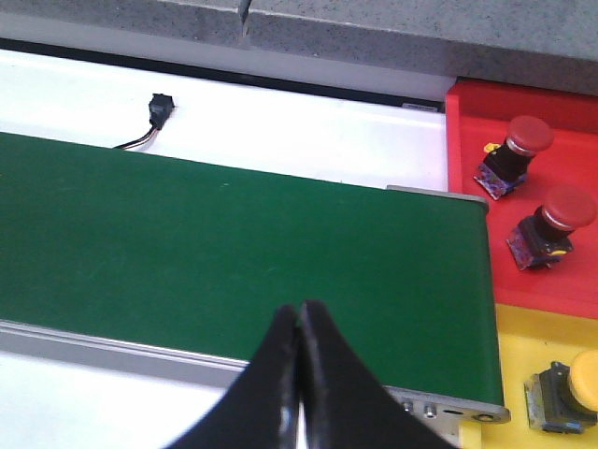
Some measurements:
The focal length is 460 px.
From the wrist camera, does the conveyor belt at x=234, y=253 show up left or right of the gripper? Format: JSON
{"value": "left"}
